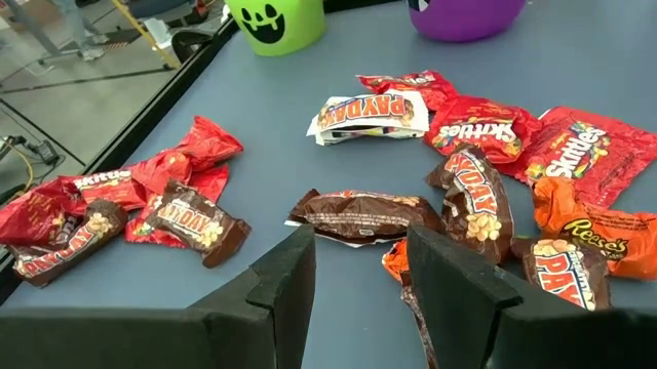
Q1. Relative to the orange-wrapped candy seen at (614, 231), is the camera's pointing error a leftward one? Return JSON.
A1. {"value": "yes"}

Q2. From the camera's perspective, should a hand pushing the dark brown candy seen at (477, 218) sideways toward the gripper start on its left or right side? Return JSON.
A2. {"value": "right"}

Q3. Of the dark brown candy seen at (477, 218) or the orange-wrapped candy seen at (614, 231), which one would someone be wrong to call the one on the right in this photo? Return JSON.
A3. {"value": "the dark brown candy"}

